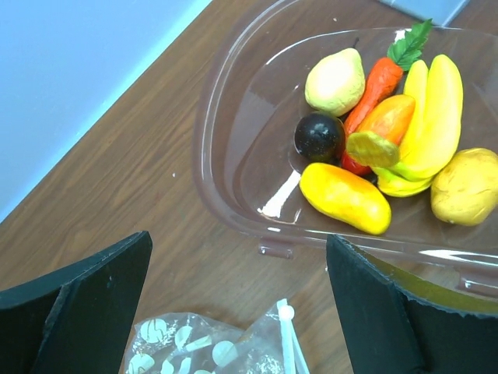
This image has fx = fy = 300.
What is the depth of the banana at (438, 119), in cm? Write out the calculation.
Actual span ~ 13.1 cm
Edge pixels: (414, 181), (458, 71)
Apparent span = sqrt((458 - 414)**2 + (181 - 71)**2) = 118 px
Distance from the camera = focal length * actual span / apparent span = 300 * 13.1 / 118 = 33.3 cm
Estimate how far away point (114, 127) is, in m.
0.547
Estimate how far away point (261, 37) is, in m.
0.509
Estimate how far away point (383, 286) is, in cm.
8.6
